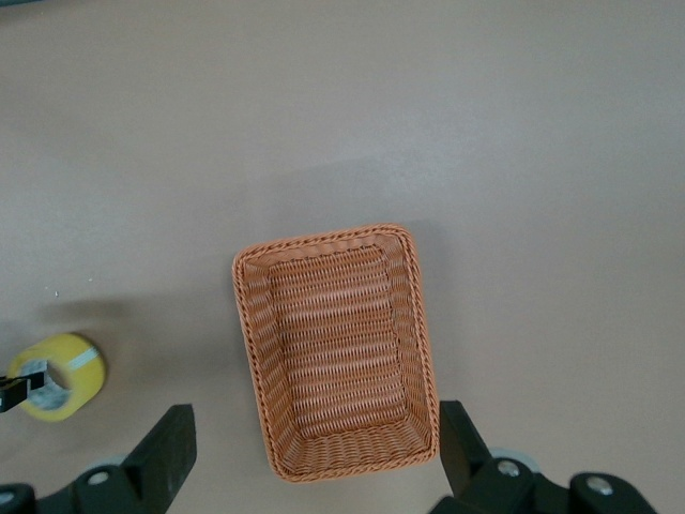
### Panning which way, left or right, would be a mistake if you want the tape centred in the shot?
right

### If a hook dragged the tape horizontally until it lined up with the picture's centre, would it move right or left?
right

